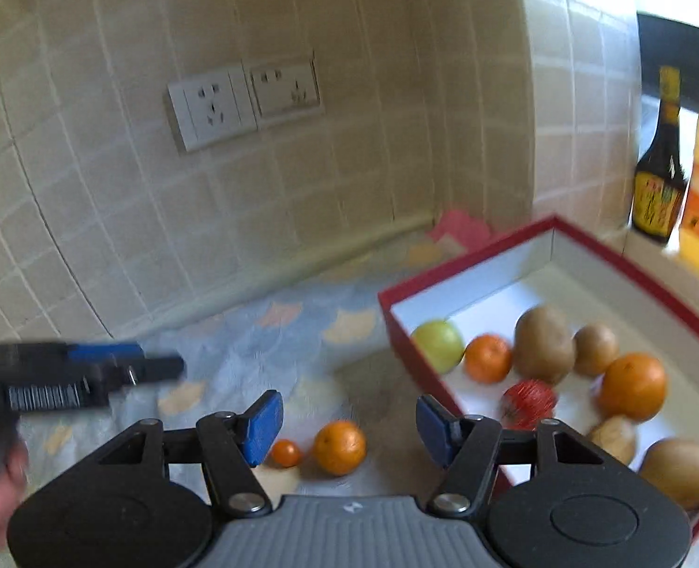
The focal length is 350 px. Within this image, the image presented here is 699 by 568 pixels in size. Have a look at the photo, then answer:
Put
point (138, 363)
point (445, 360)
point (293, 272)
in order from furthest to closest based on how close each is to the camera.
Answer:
point (293, 272) > point (445, 360) > point (138, 363)

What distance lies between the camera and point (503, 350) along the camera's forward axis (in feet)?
0.84

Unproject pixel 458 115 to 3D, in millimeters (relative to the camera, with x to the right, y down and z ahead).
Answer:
(133, -209, 383)

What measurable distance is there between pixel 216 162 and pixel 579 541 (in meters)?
0.43

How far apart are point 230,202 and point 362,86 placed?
219 mm

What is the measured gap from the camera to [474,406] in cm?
25.7

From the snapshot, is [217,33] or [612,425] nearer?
[612,425]

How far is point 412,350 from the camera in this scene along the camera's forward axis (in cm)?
25.8

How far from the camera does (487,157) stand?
0.37 m

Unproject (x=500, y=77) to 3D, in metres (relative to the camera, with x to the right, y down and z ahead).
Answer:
(0.153, -0.217, 0.293)

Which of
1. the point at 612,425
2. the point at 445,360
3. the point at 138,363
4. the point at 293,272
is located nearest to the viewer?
the point at 138,363

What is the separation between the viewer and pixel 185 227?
0.39 meters

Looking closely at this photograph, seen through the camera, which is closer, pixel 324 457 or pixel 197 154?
pixel 324 457

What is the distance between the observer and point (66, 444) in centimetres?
27.6

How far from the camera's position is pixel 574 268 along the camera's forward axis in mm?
323

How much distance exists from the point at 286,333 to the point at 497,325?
8.67 inches

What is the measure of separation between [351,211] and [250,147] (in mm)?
162

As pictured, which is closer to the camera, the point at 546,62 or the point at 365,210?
the point at 546,62

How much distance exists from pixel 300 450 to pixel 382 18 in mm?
489

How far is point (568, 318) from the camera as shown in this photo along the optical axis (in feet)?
0.96

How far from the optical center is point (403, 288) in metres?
0.30

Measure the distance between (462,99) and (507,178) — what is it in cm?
11.1

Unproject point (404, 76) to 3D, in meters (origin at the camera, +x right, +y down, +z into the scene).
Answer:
(0.071, -0.276, 0.403)
